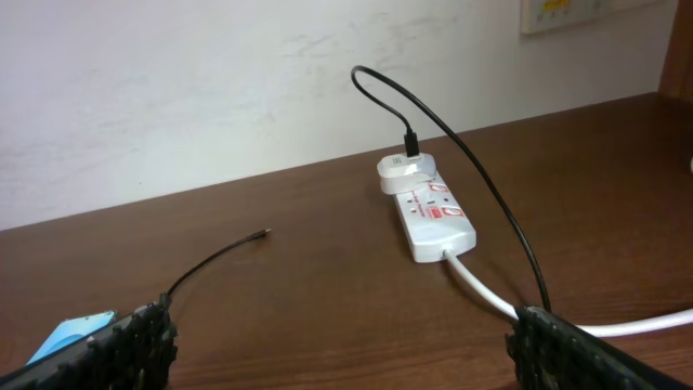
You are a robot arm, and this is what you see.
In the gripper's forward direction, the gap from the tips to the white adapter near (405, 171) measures 32.0 centimeters.
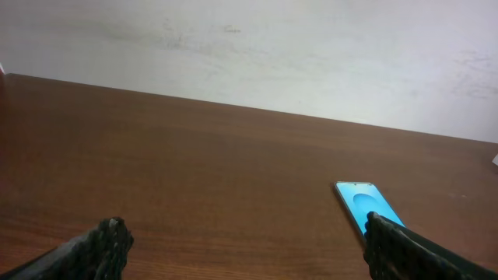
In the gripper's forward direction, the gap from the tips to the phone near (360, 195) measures 23.4 centimeters.
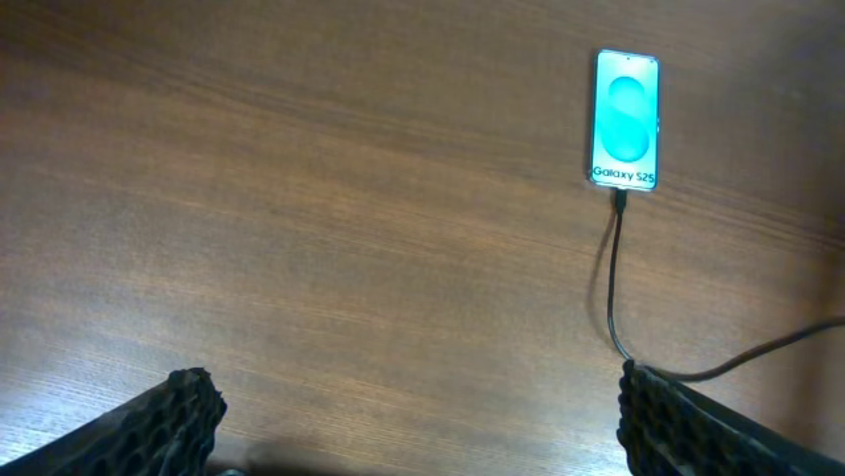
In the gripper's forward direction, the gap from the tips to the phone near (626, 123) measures 37.8 centimeters.
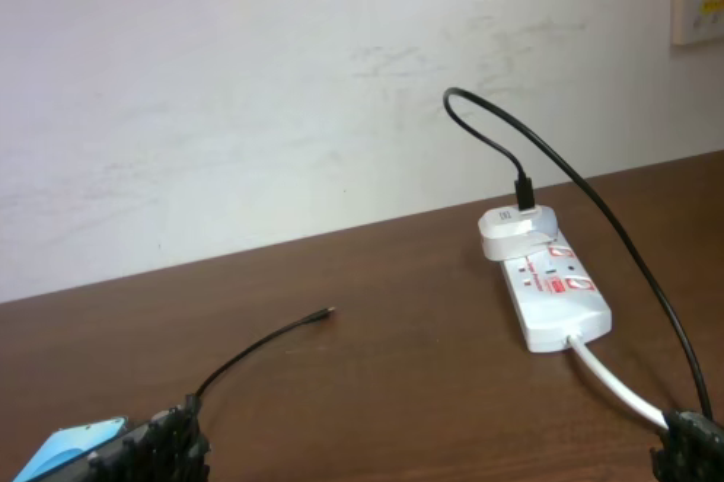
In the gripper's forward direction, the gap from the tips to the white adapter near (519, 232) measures 31.9 centimeters.
